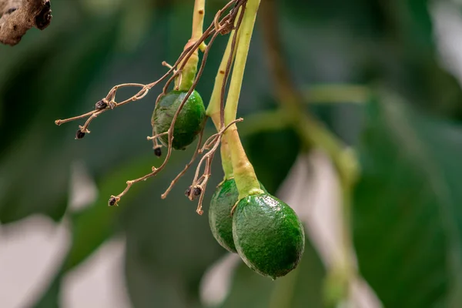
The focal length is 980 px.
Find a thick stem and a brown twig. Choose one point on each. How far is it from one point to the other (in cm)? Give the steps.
Thick stem: pixel (217, 103), depth ≈ 52.6 cm
Brown twig: pixel (207, 169), depth ≈ 51.3 cm
Difference across the image ≈ 3.5 cm
Depth difference = 52.6 − 51.3 = 1.3 cm
Distance = √(difference across the image² + depth difference²) = √(3.5² + 1.3²) = 3.7 cm
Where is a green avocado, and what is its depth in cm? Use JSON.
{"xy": [268, 235], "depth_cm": 48.7}
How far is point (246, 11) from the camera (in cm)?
49.8
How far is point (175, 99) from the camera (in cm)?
51.1
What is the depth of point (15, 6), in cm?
48.6
